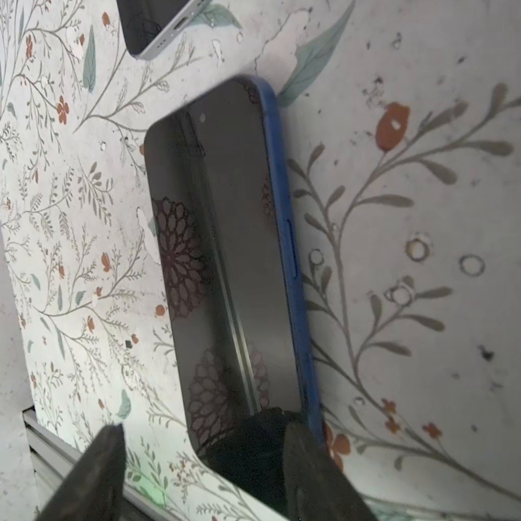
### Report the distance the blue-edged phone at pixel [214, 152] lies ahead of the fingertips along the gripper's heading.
~69mm

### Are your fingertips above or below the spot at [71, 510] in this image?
above

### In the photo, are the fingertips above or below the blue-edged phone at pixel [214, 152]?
below

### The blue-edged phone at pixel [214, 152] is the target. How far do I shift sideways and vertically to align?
right: 2mm, then up: 57mm

